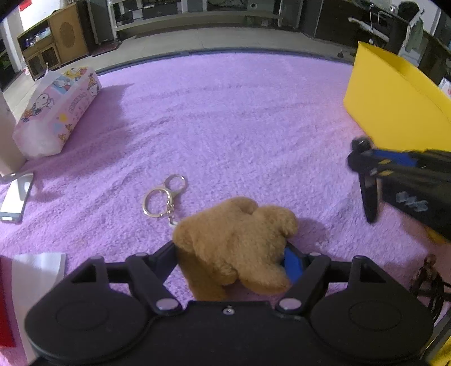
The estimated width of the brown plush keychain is 6.9 centimeters.
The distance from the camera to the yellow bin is 17.6 centimeters.
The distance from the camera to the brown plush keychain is 12.5 centimeters.
